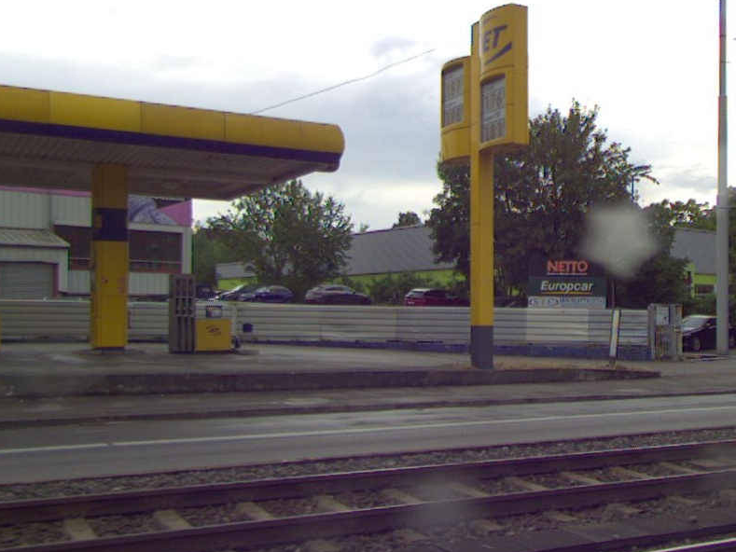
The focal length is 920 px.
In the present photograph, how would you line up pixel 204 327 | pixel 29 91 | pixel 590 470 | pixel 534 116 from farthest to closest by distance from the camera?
1. pixel 534 116
2. pixel 204 327
3. pixel 29 91
4. pixel 590 470

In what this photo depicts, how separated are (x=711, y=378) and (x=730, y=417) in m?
8.95

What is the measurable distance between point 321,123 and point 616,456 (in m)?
14.0

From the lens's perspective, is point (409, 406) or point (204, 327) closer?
point (409, 406)

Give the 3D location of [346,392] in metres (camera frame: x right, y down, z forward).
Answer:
(-0.39, 2.24, 18.39)

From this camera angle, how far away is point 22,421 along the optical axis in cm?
1443

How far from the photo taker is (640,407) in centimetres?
1638

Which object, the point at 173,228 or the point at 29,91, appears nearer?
the point at 29,91

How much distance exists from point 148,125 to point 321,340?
12.3 m

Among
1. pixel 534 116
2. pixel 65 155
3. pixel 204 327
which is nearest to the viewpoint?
pixel 65 155

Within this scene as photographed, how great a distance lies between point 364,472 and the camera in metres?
8.92

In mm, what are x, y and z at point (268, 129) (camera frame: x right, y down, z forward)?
(-2210, -3196, 21267)

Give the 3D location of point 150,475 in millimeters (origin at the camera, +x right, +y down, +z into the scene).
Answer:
(-1974, 1757, 8591)

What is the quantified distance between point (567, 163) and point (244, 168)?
28786 millimetres

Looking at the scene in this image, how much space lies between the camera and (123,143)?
2016 cm

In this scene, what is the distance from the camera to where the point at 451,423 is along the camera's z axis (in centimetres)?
1402

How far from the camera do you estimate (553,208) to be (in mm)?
49106

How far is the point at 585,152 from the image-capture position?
5087 centimetres

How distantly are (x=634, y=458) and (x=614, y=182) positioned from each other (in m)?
40.5

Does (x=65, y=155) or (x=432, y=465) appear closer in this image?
(x=432, y=465)

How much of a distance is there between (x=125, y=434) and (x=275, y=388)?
19.3 ft

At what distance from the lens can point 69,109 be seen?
63.6 feet

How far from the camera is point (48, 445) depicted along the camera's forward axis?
1212 centimetres
